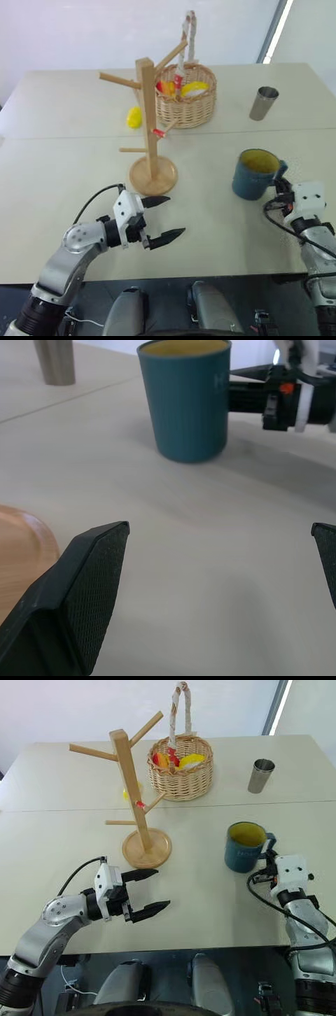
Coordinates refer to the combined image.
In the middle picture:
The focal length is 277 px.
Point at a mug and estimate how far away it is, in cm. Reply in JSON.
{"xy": [186, 403], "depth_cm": 24.0}
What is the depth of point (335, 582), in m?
0.086
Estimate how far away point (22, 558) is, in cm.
16.1
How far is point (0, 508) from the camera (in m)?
0.189
